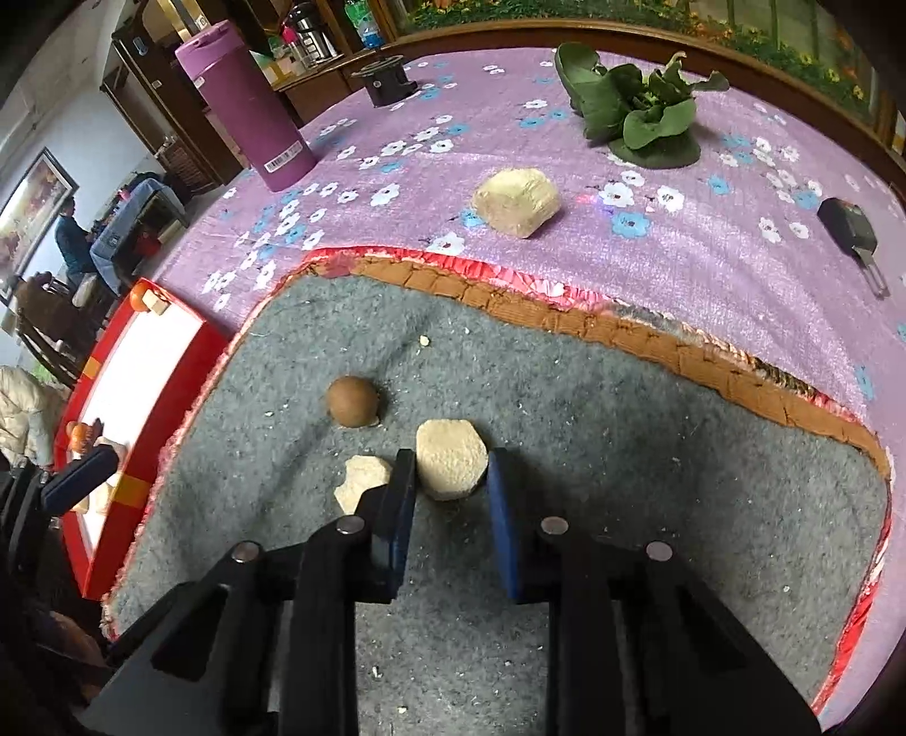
- grey mat (x, y): (623, 453)
- camera depth of the pale chunk at (452, 466) (centimeters): 11.7
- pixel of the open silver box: No open silver box visible
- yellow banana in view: No
- breadth of the brown round fruit (centimeters): 2.4
